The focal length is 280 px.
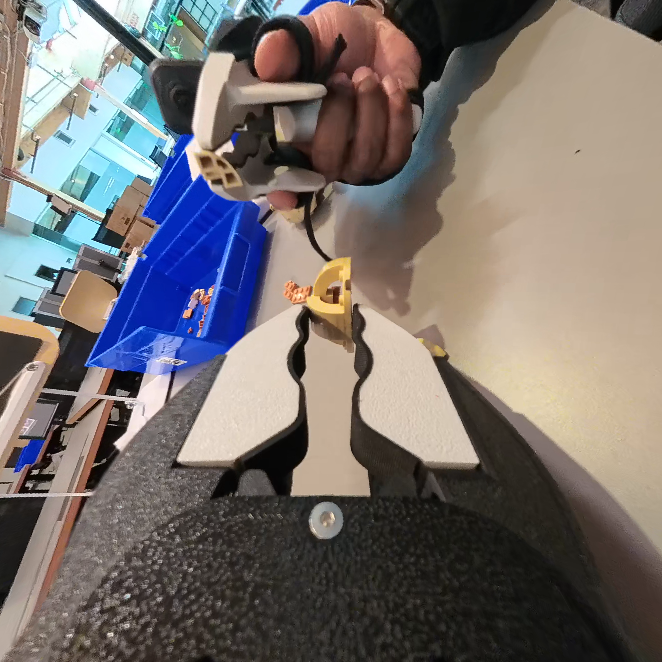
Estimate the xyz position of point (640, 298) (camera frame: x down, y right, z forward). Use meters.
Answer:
(-0.013, 0.122, 0.109)

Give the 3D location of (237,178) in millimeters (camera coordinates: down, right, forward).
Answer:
(-70, -43, 127)

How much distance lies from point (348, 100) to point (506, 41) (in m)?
0.147

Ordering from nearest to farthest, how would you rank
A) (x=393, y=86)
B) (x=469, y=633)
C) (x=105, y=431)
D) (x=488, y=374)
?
(x=469, y=633) → (x=488, y=374) → (x=393, y=86) → (x=105, y=431)

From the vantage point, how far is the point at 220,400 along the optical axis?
0.251 feet

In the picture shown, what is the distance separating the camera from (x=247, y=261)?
1.118ft

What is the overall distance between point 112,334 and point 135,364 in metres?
0.101

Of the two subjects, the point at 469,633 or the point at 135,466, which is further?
the point at 135,466

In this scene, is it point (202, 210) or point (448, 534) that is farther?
point (202, 210)

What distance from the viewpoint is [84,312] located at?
5.228 feet

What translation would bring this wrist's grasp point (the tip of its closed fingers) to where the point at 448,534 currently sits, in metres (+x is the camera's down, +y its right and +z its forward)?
(0.046, 0.021, -0.095)

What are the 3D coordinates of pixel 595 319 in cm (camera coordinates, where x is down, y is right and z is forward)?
(-0.5, 11.1, 11.7)

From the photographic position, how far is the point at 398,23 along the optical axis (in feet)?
0.610

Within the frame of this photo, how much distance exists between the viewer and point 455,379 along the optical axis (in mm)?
84

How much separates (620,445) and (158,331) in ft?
1.020

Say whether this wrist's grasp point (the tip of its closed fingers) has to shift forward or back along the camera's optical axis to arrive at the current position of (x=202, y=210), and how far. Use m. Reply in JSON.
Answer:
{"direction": "forward", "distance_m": 0.242}

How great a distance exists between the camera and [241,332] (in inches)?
12.94

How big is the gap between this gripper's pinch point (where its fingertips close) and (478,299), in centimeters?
8.4

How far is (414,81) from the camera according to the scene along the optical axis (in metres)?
0.190

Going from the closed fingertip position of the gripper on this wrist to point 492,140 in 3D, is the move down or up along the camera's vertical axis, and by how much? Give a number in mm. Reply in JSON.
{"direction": "up", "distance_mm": 115}

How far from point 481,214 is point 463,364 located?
0.095 m

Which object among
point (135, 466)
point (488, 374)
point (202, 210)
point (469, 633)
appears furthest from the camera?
point (202, 210)

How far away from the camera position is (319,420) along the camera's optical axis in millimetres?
204

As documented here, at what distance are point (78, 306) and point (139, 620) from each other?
2.080 m

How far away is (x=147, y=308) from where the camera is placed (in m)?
0.499

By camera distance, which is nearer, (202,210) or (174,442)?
(174,442)

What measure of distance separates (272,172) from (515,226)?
14.4 centimetres
